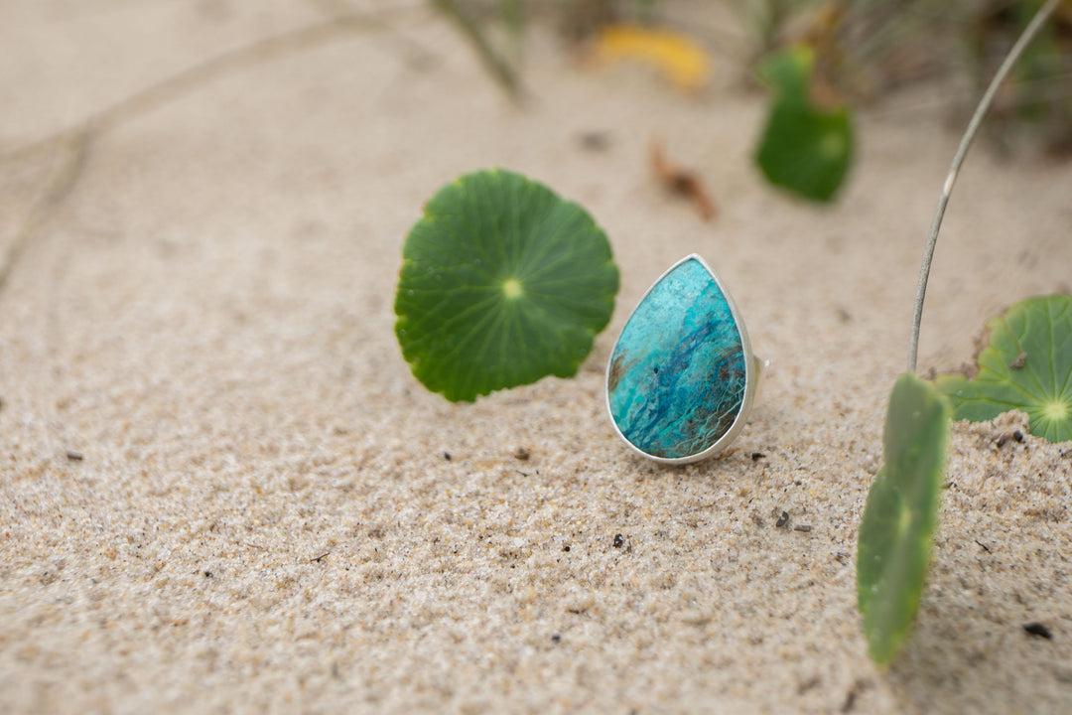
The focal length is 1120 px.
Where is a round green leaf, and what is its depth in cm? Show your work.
Pixel: (901, 514)
Edges: (878, 660), (921, 379)
Size in the image = sqrt((921 - 878)^2 + (660 - 379)^2) = 284 px
True size: about 3.4 cm
Depth = focal length * true size / size in the image = 1120 * 3.4 / 284 = 13.4 cm
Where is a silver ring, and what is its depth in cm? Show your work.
Pixel: (683, 368)
Edges: (670, 463), (698, 255)
Size in the image = sqrt((698 - 670)^2 + (463 - 255)^2) = 210 px
True size: about 3.1 cm
Depth = focal length * true size / size in the image = 1120 * 3.1 / 210 = 16.5 cm
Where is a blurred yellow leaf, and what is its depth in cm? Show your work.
Pixel: (656, 53)
Edges: (600, 35), (710, 71)
Size in the image = sqrt((710 - 600)^2 + (71 - 35)^2) = 116 px
True size: about 3.2 cm
Depth = focal length * true size / size in the image = 1120 * 3.2 / 116 = 30.9 cm
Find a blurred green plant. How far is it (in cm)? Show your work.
Pixel: (501, 285)
Edges: (418, 377), (575, 204)
Size in the image = sqrt((575 - 418)^2 + (377 - 204)^2) = 234 px
True size: about 3.8 cm
Depth = focal length * true size / size in the image = 1120 * 3.8 / 234 = 18.2 cm
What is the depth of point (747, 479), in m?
0.17
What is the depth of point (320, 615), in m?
0.15
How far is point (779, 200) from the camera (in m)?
0.25
